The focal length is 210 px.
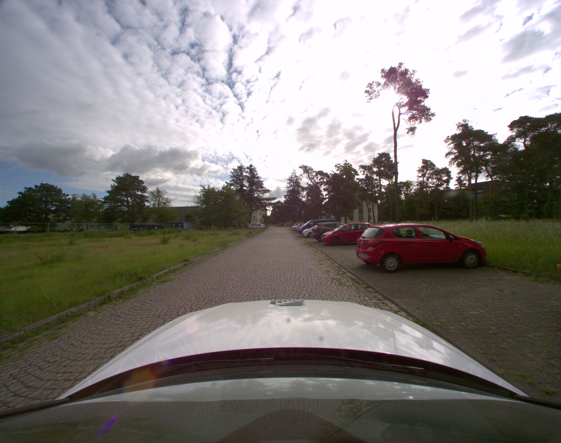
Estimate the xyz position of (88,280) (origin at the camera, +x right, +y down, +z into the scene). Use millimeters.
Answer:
(-4672, 1417, 4999)

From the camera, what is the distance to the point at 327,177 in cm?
4931

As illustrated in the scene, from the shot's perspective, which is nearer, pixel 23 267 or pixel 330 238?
pixel 23 267

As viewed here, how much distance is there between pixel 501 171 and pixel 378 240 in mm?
68383

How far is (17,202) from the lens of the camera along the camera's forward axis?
64.3 meters

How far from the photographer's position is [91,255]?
10.9 metres

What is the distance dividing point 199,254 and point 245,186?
57539 mm

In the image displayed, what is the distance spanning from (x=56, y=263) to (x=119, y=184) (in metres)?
72.9

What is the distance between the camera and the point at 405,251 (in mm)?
6455

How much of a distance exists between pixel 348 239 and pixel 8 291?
14.1 meters

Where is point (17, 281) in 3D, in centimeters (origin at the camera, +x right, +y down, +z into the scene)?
(-693, 156, 544)

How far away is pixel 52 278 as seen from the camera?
587 cm

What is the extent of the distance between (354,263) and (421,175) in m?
79.2

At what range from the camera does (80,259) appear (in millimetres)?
9670

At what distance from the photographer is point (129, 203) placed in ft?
222

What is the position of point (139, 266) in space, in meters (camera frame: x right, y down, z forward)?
(-4.64, 1.47, 6.71)

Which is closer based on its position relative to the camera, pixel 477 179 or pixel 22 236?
pixel 22 236

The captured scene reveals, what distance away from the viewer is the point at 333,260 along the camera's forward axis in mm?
8924

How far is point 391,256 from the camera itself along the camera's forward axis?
21.2ft

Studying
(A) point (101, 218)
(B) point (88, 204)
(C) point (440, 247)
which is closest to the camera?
(C) point (440, 247)

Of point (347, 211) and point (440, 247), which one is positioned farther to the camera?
point (347, 211)

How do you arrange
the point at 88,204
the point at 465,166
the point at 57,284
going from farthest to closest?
the point at 88,204 → the point at 465,166 → the point at 57,284

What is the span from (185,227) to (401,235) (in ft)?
134
